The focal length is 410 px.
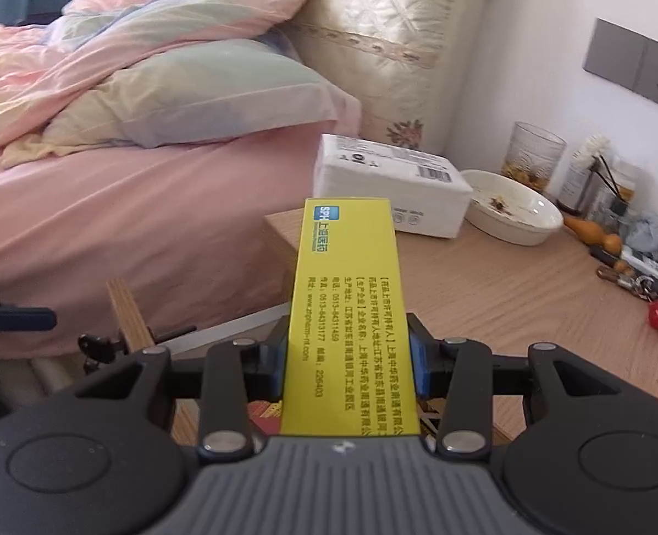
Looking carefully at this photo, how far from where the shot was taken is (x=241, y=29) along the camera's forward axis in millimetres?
559

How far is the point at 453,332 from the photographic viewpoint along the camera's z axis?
0.871 ft

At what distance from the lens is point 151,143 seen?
0.449 meters

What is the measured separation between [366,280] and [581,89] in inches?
21.52

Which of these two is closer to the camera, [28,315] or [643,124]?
[28,315]

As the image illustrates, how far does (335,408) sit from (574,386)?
5.9cm

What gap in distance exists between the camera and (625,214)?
0.442 m

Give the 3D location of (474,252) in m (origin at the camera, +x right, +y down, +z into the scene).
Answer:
(0.133, -0.012, 0.359)

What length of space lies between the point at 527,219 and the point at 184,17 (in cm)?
54.8

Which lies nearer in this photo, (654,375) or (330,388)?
(330,388)

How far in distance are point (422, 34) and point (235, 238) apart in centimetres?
39.3

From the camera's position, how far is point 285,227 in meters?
0.334

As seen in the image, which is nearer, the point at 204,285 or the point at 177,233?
the point at 177,233

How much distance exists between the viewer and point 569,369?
82mm

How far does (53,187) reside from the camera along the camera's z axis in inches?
13.45

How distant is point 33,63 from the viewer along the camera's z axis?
2.053ft

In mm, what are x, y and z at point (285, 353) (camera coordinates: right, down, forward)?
(-12, 24, 113)

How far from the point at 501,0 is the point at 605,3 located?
0.177m

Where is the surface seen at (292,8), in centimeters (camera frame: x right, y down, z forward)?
(-6.8, -44.5, 60.6)

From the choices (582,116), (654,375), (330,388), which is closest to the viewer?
(330,388)

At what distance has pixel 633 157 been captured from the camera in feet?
1.437

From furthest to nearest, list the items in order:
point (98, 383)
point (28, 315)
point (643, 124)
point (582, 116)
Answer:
point (582, 116) → point (643, 124) → point (28, 315) → point (98, 383)

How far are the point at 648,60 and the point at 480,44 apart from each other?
0.927ft
